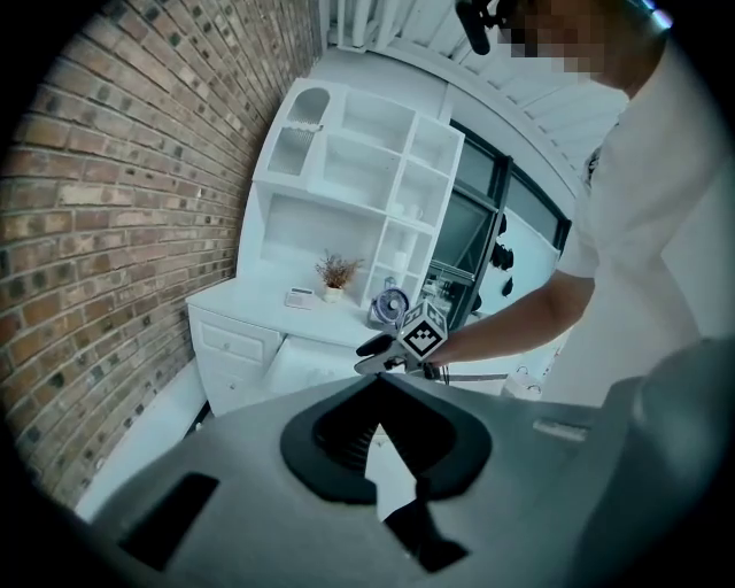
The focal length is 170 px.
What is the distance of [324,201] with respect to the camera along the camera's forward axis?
874 mm

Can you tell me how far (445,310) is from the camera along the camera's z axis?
1884mm

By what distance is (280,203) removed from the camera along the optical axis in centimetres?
95.1

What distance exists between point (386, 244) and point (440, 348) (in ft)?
2.854

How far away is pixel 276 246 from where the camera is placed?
1.025 m

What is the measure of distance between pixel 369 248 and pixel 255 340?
0.818 m

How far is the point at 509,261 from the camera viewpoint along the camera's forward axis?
170.7cm

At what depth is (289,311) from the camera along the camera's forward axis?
0.663m

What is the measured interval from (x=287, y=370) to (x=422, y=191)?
117.9 cm

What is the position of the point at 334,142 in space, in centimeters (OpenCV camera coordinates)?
(-18.9, -78.8, 74.2)

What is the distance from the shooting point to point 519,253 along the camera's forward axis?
173.9cm

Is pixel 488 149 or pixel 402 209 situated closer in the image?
pixel 402 209

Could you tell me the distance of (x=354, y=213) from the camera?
1.000m

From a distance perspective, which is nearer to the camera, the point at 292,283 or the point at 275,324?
the point at 275,324

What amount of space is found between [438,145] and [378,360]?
50.97 inches

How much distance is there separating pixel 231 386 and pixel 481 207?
2.358 m

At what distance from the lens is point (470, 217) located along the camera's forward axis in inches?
61.94

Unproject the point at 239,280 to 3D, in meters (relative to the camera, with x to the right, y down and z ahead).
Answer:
(-0.673, -0.056, 0.767)

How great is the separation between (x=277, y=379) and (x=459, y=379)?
1977mm

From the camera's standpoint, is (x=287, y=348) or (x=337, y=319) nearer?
(x=287, y=348)

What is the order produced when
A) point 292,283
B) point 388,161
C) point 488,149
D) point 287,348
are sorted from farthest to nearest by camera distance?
1. point 488,149
2. point 292,283
3. point 388,161
4. point 287,348

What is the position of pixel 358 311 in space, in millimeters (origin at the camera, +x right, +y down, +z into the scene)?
(-59, 103, 874)

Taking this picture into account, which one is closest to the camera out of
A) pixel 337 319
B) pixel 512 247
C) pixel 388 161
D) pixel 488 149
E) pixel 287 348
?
pixel 287 348
